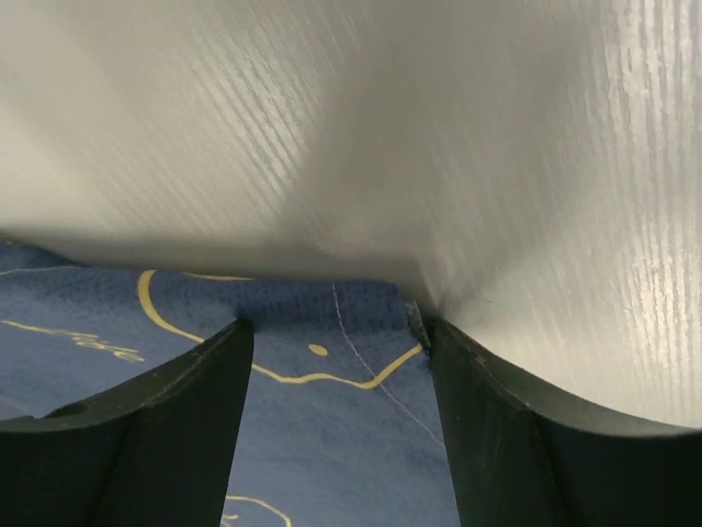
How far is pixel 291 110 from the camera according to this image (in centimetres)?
10.3

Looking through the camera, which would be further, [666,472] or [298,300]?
[298,300]

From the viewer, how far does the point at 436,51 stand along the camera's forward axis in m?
0.087

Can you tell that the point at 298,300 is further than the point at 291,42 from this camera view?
Yes

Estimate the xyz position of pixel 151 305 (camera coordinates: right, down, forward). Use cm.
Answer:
(-7.3, 1.4, 15.6)

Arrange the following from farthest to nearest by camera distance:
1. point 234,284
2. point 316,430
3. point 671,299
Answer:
1. point 316,430
2. point 234,284
3. point 671,299

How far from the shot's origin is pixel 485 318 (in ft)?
0.454

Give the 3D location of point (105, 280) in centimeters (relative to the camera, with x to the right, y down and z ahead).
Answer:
(-9.0, 0.5, 15.7)

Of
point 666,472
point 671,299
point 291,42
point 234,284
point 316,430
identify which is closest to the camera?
point 666,472

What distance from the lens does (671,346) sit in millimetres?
128

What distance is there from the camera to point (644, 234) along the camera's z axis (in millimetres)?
104

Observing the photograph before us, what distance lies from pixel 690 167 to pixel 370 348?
3.92 inches

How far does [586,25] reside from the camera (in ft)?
0.256

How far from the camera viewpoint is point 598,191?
3.92 inches

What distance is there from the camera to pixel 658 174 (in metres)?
0.093

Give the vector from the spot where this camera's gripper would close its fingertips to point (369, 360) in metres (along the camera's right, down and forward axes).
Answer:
(0.010, 0.013, 0.004)

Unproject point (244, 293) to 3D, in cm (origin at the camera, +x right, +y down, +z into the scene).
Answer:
(-3.6, 0.9, 14.6)

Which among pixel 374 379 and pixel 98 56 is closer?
pixel 98 56

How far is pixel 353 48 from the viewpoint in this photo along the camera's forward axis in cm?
9.0

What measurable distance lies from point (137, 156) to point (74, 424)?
87 millimetres

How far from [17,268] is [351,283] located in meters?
0.132

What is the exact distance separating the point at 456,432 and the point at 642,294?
63 millimetres

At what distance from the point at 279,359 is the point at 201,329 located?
3.2cm

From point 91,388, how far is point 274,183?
194 millimetres

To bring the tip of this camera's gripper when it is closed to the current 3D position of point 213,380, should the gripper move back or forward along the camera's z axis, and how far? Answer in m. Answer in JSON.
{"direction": "back", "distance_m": 0.044}

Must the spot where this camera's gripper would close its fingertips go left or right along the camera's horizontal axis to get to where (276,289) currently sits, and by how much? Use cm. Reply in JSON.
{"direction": "left", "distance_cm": 2.1}

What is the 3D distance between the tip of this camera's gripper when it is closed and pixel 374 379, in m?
0.028
